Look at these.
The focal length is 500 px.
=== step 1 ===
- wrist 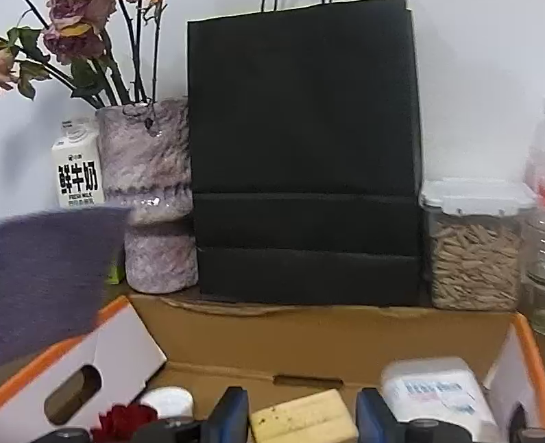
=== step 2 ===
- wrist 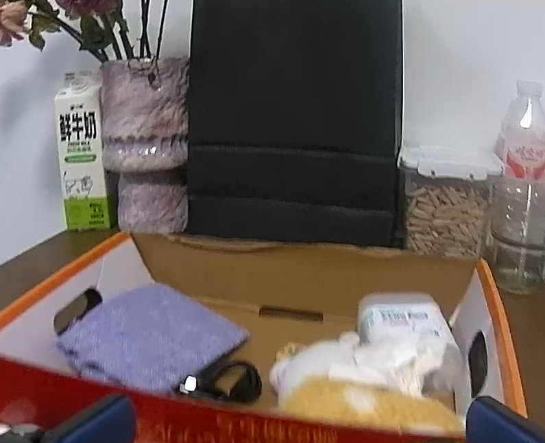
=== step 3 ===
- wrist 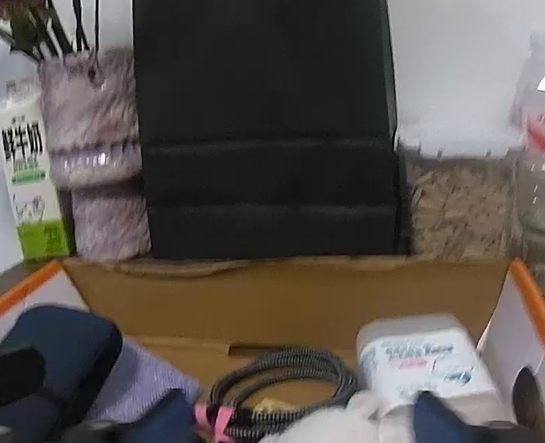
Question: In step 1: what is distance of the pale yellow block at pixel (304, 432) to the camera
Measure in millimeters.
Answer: 123

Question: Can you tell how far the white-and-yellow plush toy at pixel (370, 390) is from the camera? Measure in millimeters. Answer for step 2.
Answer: 261

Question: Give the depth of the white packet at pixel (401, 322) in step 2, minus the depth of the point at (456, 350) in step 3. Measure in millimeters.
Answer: 105

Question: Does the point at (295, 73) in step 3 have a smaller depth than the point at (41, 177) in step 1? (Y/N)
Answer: Y

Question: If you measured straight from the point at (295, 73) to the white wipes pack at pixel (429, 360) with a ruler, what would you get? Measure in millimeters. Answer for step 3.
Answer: 294

